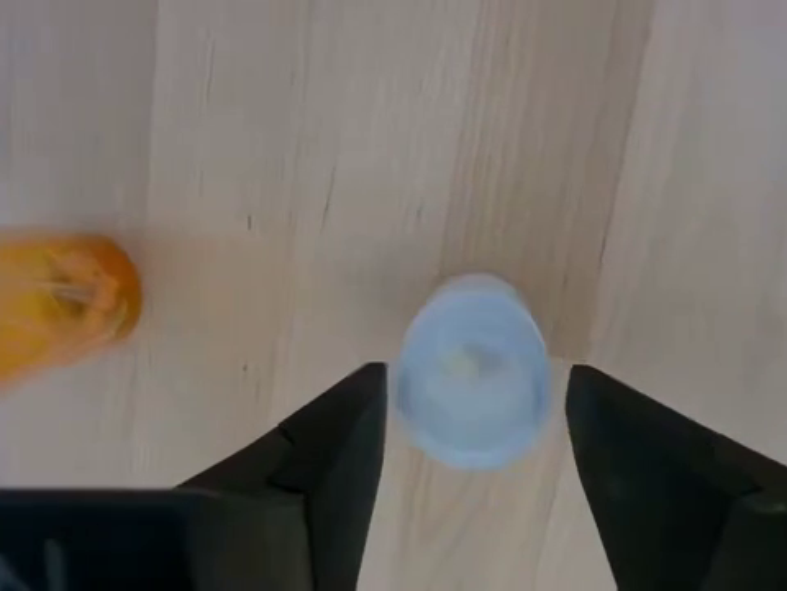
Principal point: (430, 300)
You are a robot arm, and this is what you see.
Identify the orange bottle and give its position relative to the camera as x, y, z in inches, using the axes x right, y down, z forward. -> (-3.9, 0.0, 4.9)
